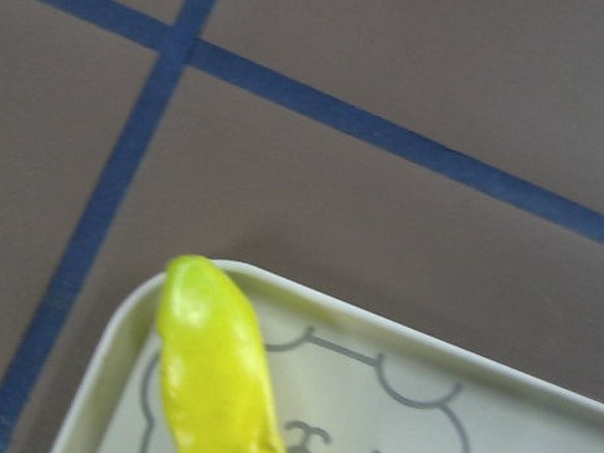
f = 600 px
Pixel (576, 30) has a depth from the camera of 21.2 cm.
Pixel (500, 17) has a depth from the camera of 21.0 cm.
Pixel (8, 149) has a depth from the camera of 19.4 cm.
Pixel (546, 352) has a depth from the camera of 20.7 cm.
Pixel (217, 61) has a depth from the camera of 20.1 cm.
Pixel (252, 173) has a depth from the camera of 20.1 cm.
